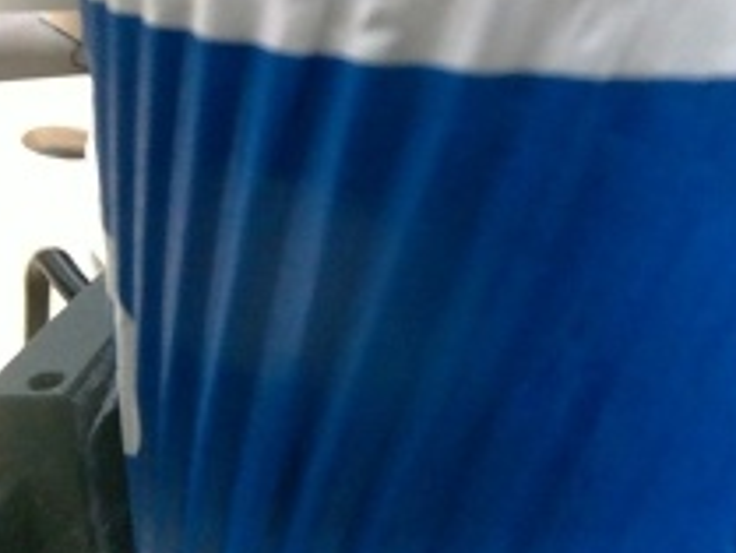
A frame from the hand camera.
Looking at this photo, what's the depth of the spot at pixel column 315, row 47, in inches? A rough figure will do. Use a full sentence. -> Along the camera's viewing axis, the spot at pixel column 315, row 47 is 2 in out.
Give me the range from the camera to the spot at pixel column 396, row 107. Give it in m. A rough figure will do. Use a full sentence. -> The distance between the lens and the spot at pixel column 396, row 107 is 0.04 m.
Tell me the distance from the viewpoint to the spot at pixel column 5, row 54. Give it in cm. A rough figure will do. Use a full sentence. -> The spot at pixel column 5, row 54 appears at a camera distance of 193 cm.
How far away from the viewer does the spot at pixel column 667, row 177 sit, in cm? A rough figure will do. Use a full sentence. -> From the lens, the spot at pixel column 667, row 177 is about 4 cm away.
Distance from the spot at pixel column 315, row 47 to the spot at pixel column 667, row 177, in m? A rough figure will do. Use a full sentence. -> distance from the spot at pixel column 667, row 177 to the spot at pixel column 315, row 47 is roughly 0.02 m
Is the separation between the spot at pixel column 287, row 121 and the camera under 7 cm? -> Yes.
